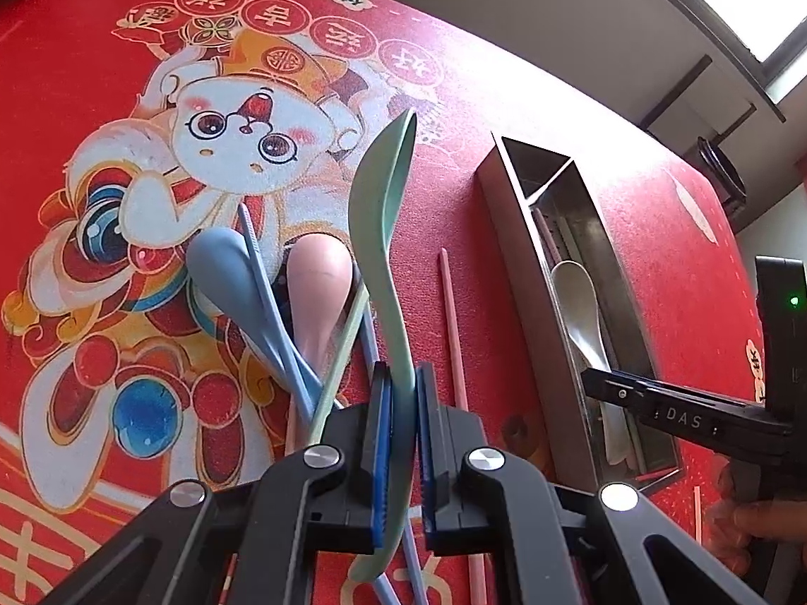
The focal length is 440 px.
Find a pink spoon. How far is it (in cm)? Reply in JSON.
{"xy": [320, 265], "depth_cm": 22.9}
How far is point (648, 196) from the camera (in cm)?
48.0
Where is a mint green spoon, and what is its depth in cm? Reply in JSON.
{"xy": [383, 169], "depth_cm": 12.0}
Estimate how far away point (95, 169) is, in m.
0.214
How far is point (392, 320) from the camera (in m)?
0.114
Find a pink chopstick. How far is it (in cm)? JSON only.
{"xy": [476, 574], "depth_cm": 18.2}
